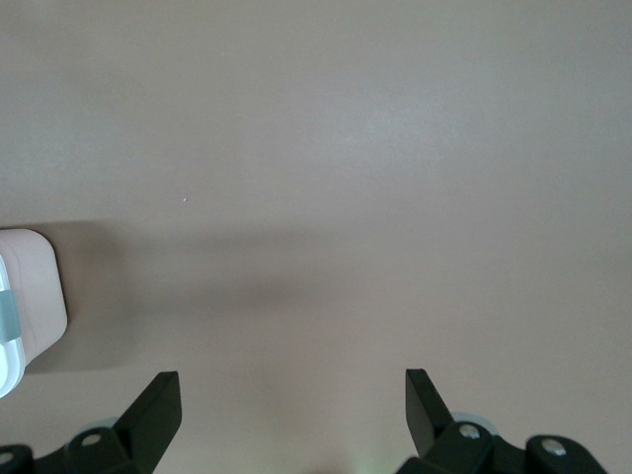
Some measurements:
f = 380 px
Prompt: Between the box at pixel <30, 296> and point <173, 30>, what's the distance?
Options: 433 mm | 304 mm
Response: 433 mm

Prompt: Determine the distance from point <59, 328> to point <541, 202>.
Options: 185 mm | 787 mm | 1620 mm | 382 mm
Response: 787 mm

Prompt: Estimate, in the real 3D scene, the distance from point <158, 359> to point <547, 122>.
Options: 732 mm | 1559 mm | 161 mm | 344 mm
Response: 732 mm

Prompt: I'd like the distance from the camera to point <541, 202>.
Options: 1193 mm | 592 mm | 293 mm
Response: 592 mm

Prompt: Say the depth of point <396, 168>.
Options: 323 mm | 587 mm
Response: 587 mm

